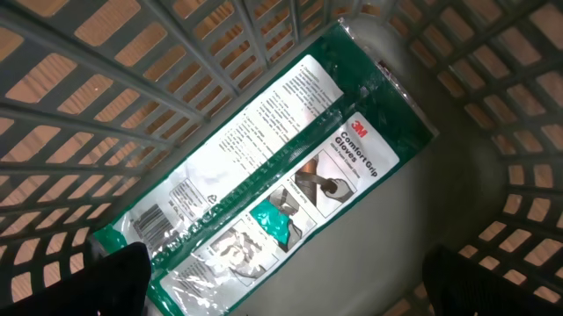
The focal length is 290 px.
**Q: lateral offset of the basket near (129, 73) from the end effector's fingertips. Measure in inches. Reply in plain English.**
The side offset from the fingertips to the basket near (129, 73) works out to 3.0in to the left.

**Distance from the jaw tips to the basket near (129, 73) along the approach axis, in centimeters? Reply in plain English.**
Looking down the gripper's axis, the fingertips are behind the basket near (129, 73) by 7.6cm.

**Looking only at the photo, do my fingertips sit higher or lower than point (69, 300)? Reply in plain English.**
The fingertips are higher in the photo.

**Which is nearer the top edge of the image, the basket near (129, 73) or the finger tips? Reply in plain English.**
The basket near (129, 73) is nearer the top of the image than the finger tips.

